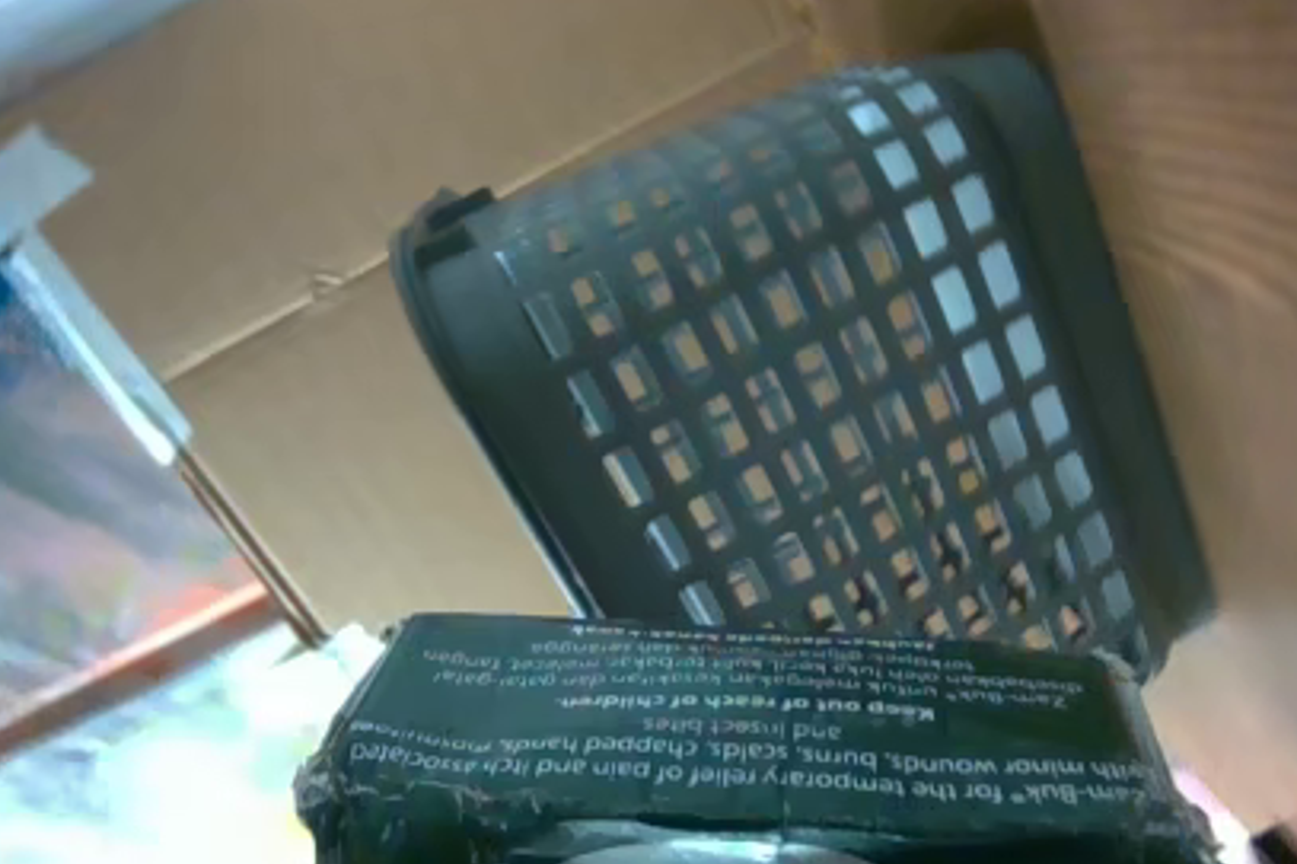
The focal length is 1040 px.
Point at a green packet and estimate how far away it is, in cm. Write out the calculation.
Location: (731, 859)
Edges: (320, 854), (1206, 854)
Span in pixels = 1206 − 320 = 886 px
True span ≈ 5.8 cm
Depth = focal length × true span ÷ span in pixels = 1040 × 5.8 ÷ 886 = 6.8 cm
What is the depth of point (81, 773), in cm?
92.1
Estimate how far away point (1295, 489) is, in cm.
40.5
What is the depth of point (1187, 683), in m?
0.663
